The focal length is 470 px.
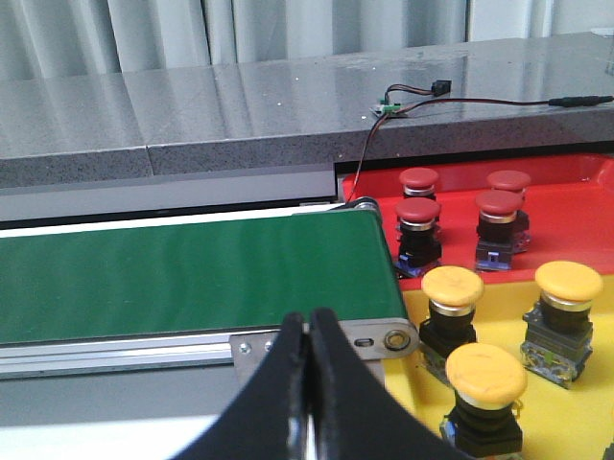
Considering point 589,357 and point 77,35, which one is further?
point 77,35

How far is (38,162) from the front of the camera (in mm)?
567

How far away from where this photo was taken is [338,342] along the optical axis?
9.5cm

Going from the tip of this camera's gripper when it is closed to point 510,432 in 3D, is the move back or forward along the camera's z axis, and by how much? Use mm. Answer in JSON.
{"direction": "forward", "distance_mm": 129}

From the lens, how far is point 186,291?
331mm

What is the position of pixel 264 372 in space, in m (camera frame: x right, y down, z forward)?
(-0.007, 0.027, 0.085)

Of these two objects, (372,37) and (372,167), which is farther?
(372,37)

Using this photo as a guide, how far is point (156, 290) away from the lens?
0.335 m

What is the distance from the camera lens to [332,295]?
312 mm

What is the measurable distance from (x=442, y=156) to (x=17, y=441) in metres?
0.503

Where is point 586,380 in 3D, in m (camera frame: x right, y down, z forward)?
(0.188, 0.108, 0.317)

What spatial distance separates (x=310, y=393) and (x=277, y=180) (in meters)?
0.511

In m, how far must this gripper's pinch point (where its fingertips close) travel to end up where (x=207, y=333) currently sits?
0.190

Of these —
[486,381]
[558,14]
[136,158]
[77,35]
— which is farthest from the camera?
[77,35]

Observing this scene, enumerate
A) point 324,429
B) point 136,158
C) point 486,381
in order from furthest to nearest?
point 136,158 → point 486,381 → point 324,429

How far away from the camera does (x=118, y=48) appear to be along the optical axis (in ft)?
3.707

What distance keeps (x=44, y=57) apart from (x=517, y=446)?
1255mm

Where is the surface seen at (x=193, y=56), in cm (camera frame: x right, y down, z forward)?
(-26.2, -38.7, 112.7)

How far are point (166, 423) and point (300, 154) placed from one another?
0.337 metres

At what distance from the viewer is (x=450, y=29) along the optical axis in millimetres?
1114

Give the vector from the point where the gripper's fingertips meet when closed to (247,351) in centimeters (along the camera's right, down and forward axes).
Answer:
(-3.8, 5.0, 17.7)

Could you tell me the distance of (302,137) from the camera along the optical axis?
0.554 m

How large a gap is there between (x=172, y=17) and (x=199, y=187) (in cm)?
67.4

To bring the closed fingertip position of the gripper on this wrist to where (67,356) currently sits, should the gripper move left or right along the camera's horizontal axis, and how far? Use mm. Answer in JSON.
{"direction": "left", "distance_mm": 150}

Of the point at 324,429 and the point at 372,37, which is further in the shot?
the point at 372,37

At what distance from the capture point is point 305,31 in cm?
113.4

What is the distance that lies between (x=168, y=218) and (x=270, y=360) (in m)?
0.548
